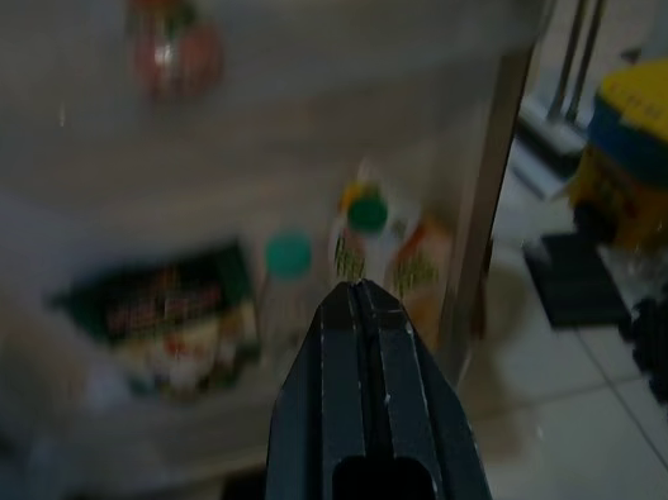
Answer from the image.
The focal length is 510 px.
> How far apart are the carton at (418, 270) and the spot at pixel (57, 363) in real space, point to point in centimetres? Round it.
35 centimeters
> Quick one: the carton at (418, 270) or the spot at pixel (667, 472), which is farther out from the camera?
the spot at pixel (667, 472)
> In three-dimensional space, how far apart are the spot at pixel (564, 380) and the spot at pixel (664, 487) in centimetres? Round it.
18 centimeters
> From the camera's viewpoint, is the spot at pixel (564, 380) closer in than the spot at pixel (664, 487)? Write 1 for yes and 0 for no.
0
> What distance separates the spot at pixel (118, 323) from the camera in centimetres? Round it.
40 centimeters
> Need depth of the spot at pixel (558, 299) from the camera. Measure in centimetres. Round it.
89 centimeters
